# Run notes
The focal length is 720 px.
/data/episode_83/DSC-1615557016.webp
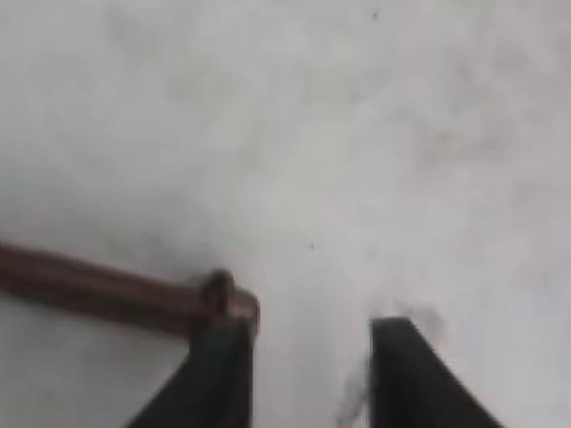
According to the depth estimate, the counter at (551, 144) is nineteen centimetres from the camera.
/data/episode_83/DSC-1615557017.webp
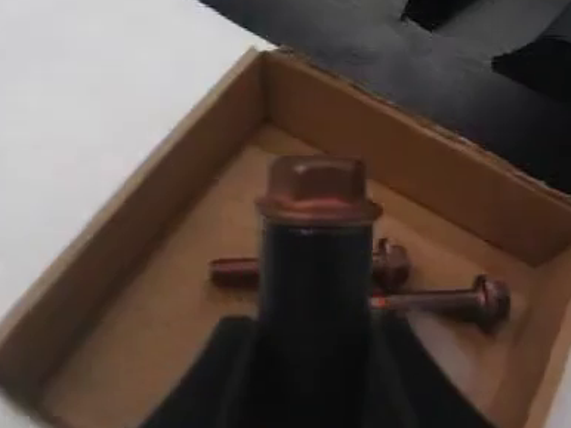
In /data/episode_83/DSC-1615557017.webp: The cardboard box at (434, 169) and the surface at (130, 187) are twelve centimetres apart.
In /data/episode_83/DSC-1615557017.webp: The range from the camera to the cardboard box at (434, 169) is twenty-nine centimetres.
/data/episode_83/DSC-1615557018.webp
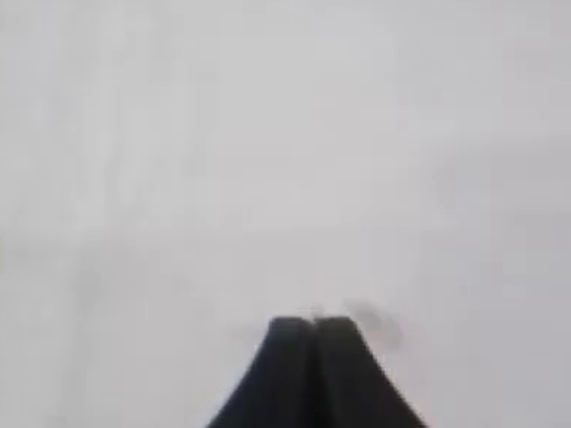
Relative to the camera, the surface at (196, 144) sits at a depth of thirty-four centimetres.
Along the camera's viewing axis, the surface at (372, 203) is thirty-two centimetres out.
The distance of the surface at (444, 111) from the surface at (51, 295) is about twenty centimetres.
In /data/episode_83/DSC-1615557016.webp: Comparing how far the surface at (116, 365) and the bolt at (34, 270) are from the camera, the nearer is the bolt at (34, 270).
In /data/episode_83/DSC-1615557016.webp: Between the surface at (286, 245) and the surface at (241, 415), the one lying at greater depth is the surface at (286, 245).
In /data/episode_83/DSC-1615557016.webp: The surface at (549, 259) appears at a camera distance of twenty centimetres.
